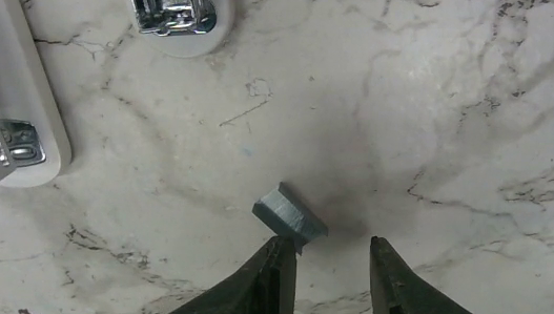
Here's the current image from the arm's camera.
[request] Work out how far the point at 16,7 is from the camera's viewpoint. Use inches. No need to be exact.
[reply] Looks like 5 inches.
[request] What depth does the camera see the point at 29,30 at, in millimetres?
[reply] Depth: 141 millimetres.
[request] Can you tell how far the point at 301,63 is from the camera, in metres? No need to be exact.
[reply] The point at 301,63 sits about 0.14 metres away.
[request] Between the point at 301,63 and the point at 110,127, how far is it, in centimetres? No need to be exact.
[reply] About 6 centimetres.
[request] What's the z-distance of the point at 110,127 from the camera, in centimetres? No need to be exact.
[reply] I'd say 15 centimetres.
